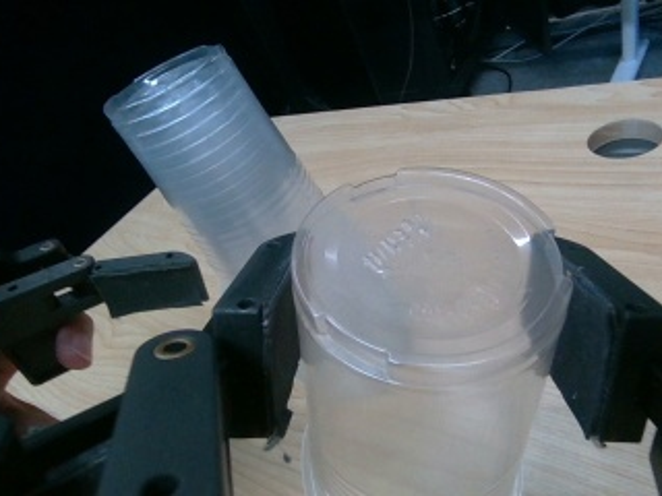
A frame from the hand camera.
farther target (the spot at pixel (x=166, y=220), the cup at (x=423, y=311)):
The spot at pixel (x=166, y=220)
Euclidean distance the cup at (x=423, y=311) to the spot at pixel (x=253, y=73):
157.6 cm
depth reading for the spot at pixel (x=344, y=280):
8.6 cm
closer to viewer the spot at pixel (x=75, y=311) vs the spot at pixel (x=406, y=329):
The spot at pixel (x=406, y=329)
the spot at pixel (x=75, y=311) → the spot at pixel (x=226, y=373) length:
13.9 cm
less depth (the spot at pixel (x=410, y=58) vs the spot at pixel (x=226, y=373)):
The spot at pixel (x=226, y=373)
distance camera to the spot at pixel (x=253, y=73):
151.6 cm
